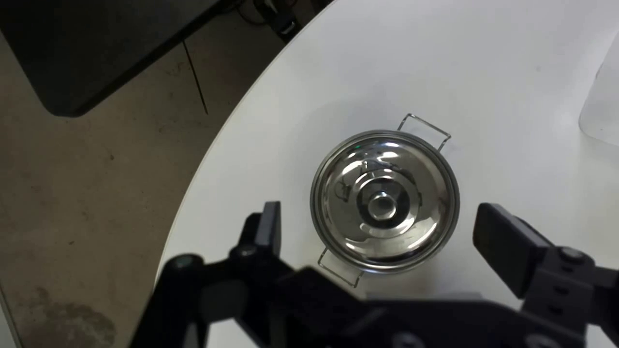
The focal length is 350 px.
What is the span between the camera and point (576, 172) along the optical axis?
10.13 inches

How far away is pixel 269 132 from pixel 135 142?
3.648ft

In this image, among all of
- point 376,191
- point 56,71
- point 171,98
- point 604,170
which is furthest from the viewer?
point 171,98

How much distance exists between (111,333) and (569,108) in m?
1.527

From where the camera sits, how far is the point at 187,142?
1208 millimetres

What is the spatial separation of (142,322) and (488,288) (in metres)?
0.264

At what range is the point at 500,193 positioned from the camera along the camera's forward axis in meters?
0.268

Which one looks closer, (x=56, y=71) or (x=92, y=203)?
(x=56, y=71)

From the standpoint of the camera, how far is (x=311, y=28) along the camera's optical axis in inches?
11.23

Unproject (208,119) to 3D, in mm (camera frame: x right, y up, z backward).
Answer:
(-341, 188, -1188)

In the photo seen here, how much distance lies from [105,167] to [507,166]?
4.385 ft

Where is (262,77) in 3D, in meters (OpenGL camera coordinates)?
(-0.040, 0.082, -0.297)

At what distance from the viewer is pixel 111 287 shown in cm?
129.0

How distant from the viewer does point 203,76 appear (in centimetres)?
118.3

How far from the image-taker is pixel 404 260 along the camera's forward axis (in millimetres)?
236

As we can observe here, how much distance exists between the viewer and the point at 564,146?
0.846 feet

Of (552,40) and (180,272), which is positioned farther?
(552,40)

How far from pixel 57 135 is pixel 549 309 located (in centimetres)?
157.1

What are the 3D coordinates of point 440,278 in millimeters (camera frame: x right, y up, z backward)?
(102, -81, -279)

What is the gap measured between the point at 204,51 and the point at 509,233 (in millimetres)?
1207

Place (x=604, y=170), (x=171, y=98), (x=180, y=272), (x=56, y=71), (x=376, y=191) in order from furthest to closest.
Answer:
(x=171, y=98) → (x=56, y=71) → (x=604, y=170) → (x=376, y=191) → (x=180, y=272)

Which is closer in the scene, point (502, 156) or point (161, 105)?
point (502, 156)

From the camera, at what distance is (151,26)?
29.7cm
